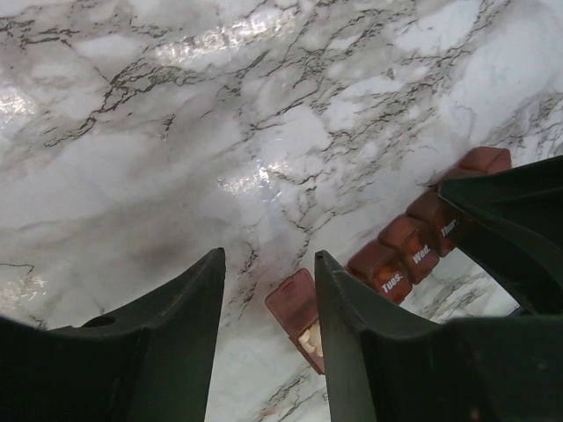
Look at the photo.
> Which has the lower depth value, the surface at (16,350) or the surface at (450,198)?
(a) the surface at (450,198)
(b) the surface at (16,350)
b
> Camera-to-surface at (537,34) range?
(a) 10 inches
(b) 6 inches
a
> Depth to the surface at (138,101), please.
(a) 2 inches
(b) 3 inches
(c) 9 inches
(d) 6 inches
d
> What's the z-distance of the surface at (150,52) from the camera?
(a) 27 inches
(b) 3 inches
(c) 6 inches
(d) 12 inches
c
